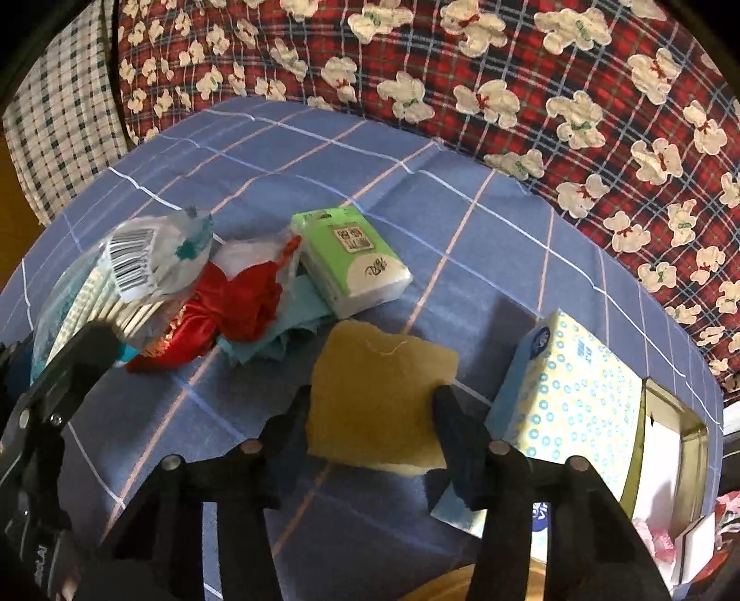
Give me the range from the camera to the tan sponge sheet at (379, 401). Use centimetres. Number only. 11.2
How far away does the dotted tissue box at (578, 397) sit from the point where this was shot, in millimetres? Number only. 109
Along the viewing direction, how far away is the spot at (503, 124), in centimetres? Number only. 24.1
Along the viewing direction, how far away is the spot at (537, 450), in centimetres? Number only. 9.6
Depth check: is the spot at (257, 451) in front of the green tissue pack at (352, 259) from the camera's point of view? Yes
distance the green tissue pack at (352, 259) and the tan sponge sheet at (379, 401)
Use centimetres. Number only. 7.9
